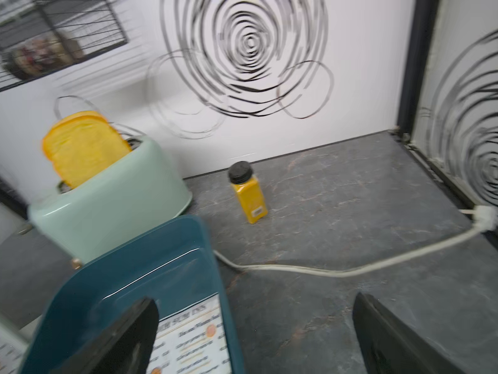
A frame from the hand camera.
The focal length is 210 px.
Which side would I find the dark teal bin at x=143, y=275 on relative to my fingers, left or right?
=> Left.
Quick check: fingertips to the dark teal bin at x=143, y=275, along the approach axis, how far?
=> About 20.3 cm.
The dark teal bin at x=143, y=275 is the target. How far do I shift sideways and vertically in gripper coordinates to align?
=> 20.2 cm left and 21.0 cm down.
